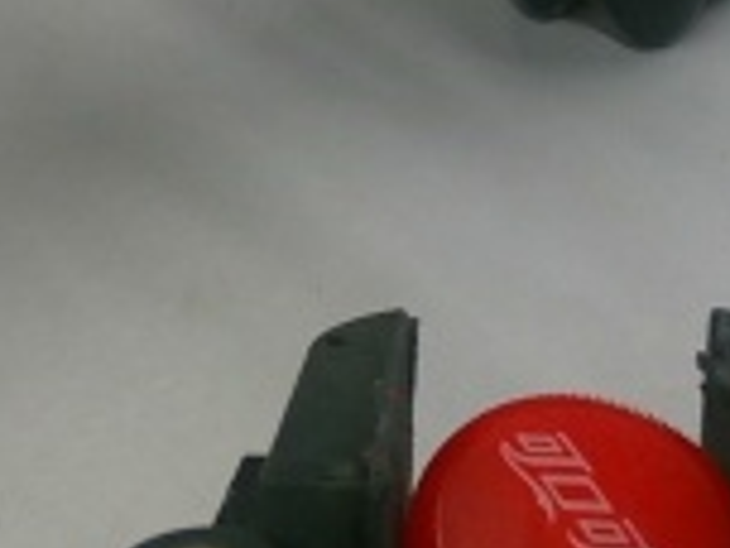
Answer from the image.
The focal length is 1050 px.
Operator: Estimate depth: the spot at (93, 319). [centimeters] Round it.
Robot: 21cm, roughly.
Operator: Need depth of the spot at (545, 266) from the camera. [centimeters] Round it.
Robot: Roughly 20cm.
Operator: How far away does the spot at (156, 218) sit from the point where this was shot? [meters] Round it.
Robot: Around 0.23m.
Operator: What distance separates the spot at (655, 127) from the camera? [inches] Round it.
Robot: Roughly 8in from the viewpoint.
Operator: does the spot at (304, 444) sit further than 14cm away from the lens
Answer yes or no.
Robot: No.
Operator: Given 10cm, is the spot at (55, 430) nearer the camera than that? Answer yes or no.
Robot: No.
